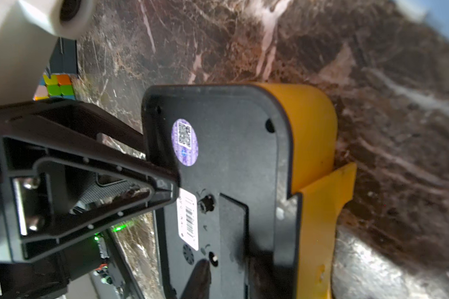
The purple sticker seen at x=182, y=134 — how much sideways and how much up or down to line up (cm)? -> 2.4 centimetres to the left and 4.1 centimetres up.
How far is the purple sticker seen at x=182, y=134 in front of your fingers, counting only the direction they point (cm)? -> Roughly 4.0 centimetres.
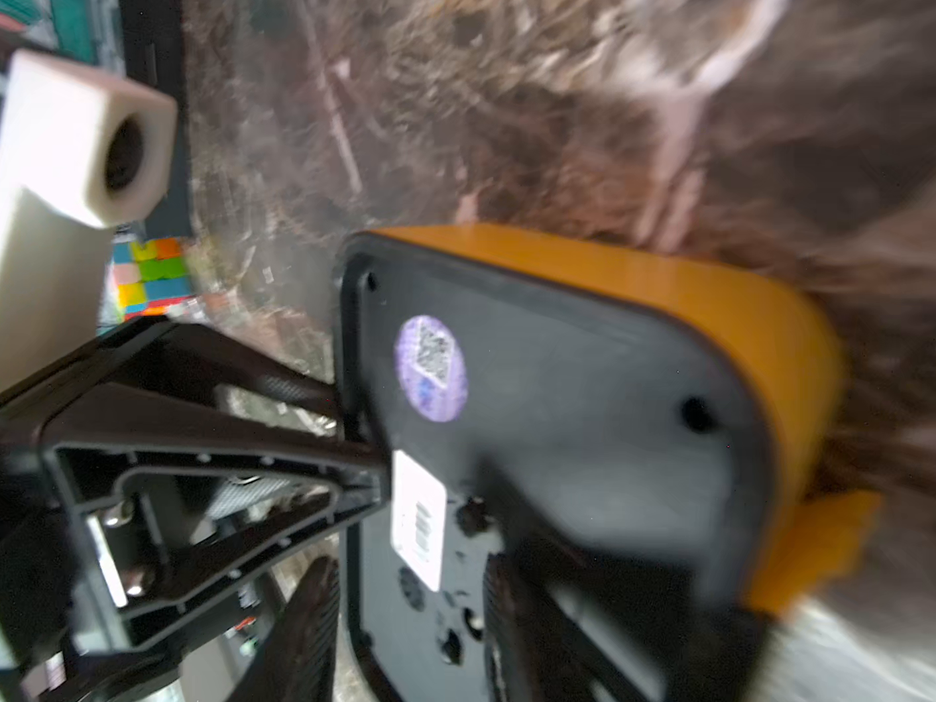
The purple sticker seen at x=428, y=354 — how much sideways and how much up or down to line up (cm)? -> 0.4 centimetres to the right and 3.7 centimetres up.
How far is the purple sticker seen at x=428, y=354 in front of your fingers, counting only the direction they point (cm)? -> Roughly 2.4 centimetres.
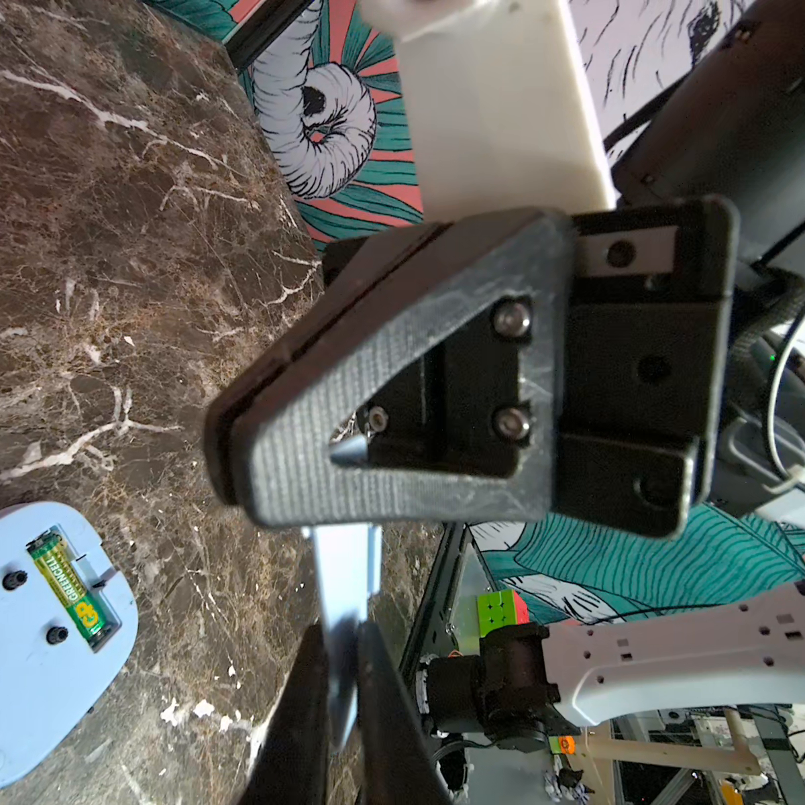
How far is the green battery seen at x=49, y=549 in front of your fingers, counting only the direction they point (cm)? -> Roughly 9.4 centimetres.
